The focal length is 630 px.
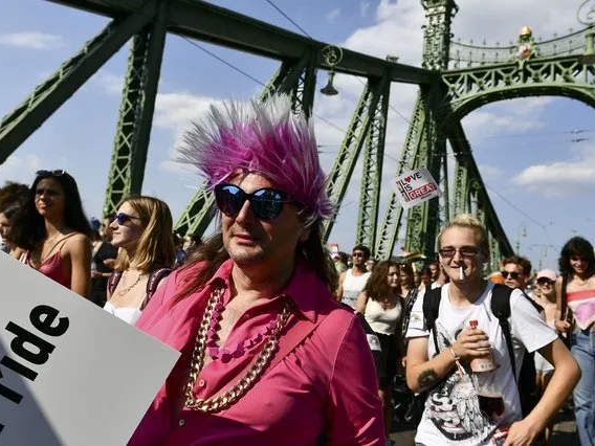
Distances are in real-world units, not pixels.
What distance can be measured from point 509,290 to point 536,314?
0.15 metres

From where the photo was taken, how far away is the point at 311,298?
1612 millimetres

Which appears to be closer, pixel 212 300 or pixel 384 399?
pixel 212 300

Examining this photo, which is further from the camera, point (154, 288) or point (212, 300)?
point (154, 288)

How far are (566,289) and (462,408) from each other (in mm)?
3269

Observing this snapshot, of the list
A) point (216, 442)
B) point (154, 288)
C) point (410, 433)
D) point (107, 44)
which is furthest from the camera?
point (107, 44)

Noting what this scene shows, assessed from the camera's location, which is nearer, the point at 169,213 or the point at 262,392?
the point at 262,392

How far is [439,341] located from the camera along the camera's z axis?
2618 millimetres

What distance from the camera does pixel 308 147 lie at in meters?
1.70

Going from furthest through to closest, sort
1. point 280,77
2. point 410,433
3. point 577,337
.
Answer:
point 280,77
point 410,433
point 577,337

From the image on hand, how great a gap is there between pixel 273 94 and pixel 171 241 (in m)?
1.78

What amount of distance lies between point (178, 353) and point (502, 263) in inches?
256

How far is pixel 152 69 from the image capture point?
9.94 metres

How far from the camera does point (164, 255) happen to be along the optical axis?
10.9 ft

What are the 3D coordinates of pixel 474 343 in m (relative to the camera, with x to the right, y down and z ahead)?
(0.67, 0.46, 2.41)

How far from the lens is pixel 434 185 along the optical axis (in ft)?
30.1

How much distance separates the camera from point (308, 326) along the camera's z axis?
1548 mm

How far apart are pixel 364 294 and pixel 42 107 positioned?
5.26 metres

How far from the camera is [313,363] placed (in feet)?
4.85

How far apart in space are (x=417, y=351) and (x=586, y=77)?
20.4 meters

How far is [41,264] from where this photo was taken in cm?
321

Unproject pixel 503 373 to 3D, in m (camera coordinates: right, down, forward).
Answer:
(0.80, 0.58, 2.47)

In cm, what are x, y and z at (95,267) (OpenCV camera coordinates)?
(-177, 39, 552)
